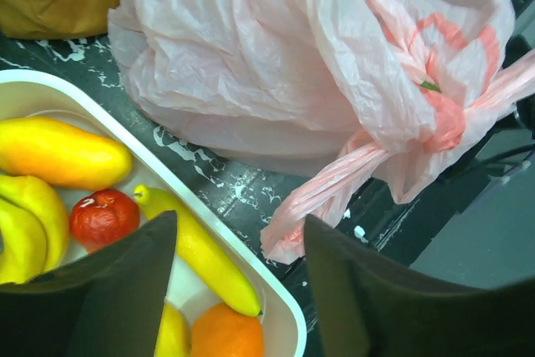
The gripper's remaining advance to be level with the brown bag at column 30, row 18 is 17.3 cm.
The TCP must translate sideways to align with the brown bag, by 16.4 cm left.
